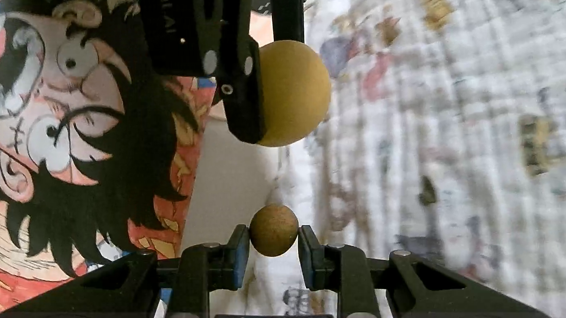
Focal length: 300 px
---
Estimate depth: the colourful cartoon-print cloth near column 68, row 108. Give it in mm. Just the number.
150

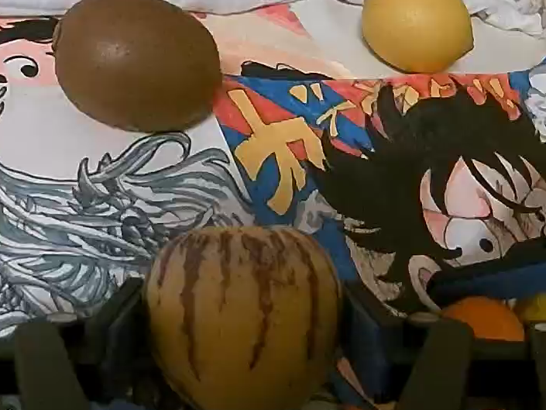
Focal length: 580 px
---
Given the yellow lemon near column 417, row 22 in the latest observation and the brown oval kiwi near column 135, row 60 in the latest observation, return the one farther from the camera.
yellow lemon

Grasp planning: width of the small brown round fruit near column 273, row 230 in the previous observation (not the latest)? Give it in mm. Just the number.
28

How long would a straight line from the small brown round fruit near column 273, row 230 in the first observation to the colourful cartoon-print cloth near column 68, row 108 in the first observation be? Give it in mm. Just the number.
140

